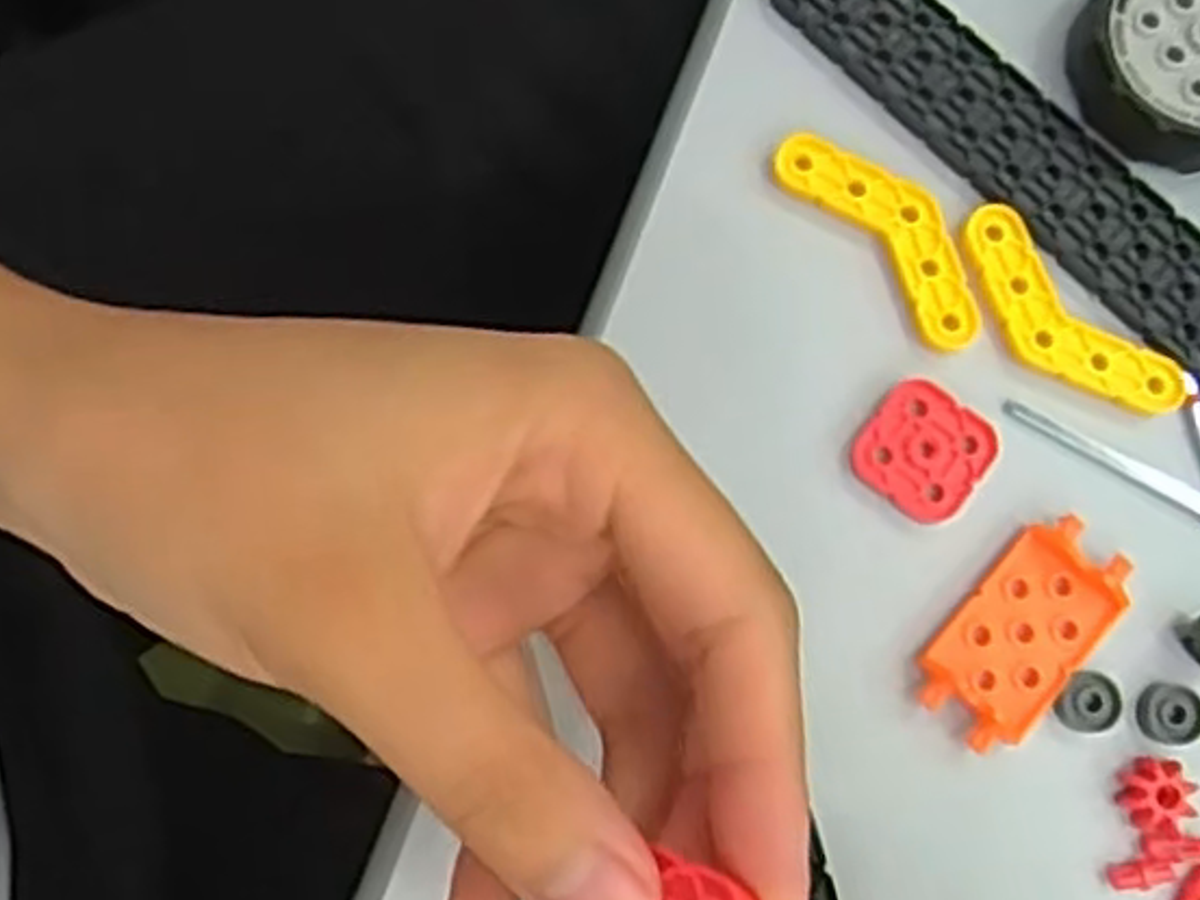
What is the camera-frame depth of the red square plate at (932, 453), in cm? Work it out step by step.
Edge pixels: (869, 414), (976, 491)
Physical span parallel to the image plane ≈ 2.7 cm
Span in pixels = sqrt((976 - 869)^2 + (491 - 414)^2) = 132 px
Focal length ≈ 1320 px
Distance from the camera = focal length * physical span / span in pixels = 1320 * 2.7 / 132 = 27.0 cm
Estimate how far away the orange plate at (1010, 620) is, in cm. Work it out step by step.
Edge pixels: (1122, 556), (968, 746)
Physical span parallel to the image plane ≈ 5.0 cm
Span in pixels = sqrt((1122 - 968)^2 + (746 - 556)^2) = 245 px
Distance from the camera = focal length * physical span / span in pixels = 1320 * 5.0 / 245 = 26.9 cm
